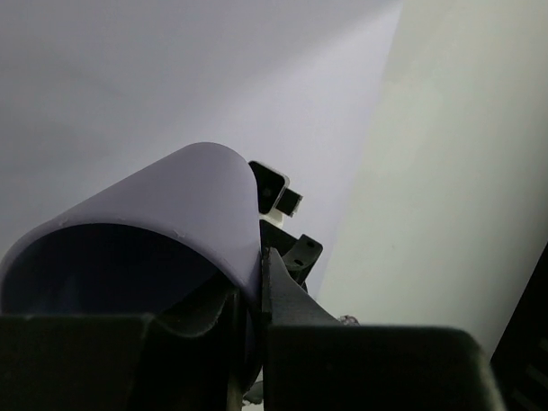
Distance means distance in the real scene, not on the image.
Input: How far is pixel (152, 196) from pixel (454, 116)? No need to be exact. Spell it out.
Output: One hundred one centimetres
Input: Quick check: how far is pixel (483, 131) from pixel (500, 170)? No need to be exact. Spell it out.
Output: Twenty centimetres
Input: What is the depth value of pixel (500, 170)? No need to be exact. Spell it out.
Output: One hundred thirteen centimetres
Input: camera to pixel (84, 410) distance pls
No need to be exact. Spell it out.
Output: Three centimetres
Input: Check: pixel (483, 131) nearer than 50 centimetres to camera? (yes/no)
Output: No
Input: is pixel (257, 156) nearer to camera compared to pixel (454, 116)
(yes/no)
Output: Yes
Input: Can you tell how far pixel (536, 370) is from the camera? No need to be exact. Spell it out.
Output: One hundred sixty-two centimetres
